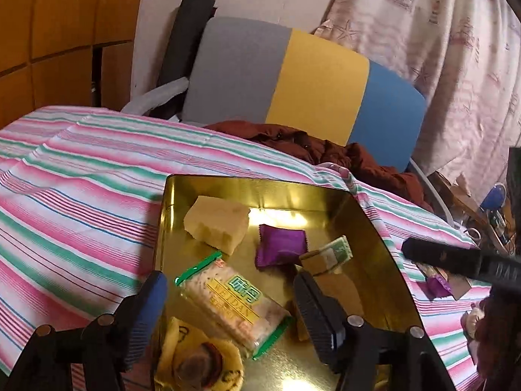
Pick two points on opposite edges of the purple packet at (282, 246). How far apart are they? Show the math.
Actual span ≈ 4.4 cm
Opposite edges: (280, 265), (284, 228)
Apparent span = √((284 - 280)² + (265 - 228)²) = 37 px
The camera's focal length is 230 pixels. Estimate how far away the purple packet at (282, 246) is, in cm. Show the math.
Depth = focal length · actual span / apparent span = 230 · 4.4 / 37 = 27.4 cm
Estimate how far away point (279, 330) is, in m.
0.189
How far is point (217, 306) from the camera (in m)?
0.194
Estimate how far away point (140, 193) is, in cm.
31.6
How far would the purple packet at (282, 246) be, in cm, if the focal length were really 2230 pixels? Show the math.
Depth = focal length · actual span / apparent span = 2230 · 4.4 / 37 = 265.2 cm
